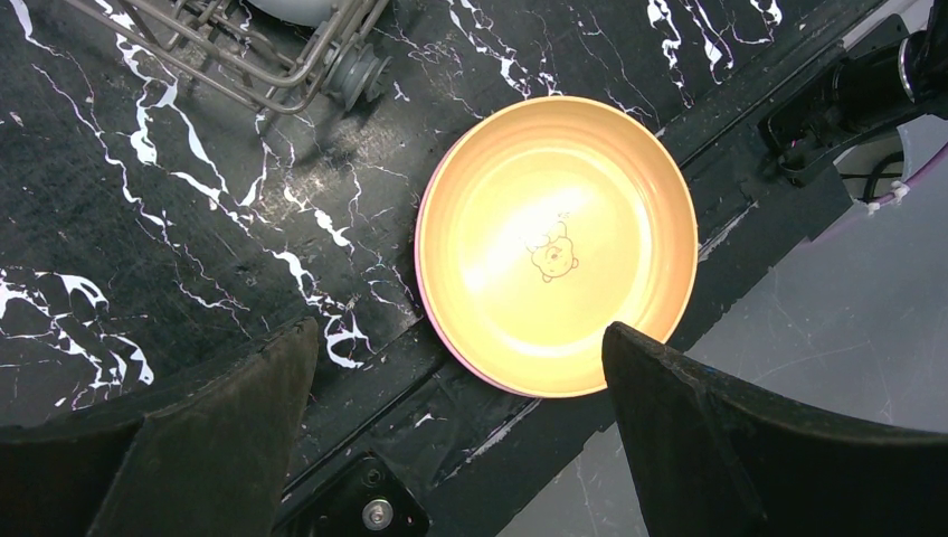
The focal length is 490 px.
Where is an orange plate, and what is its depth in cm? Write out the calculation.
Pixel: (558, 229)
Opposite edges: (440, 334), (670, 156)
Size in the image = sqrt((670 - 440)**2 + (334 - 156)**2) = 291 px
Real size ~ 20.0 cm
Distance from the camera = focal length * real size / size in the image = 490 * 20.0 / 291 = 33.7 cm
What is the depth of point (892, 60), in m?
0.37
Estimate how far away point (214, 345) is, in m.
0.29
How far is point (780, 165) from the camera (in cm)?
41.2
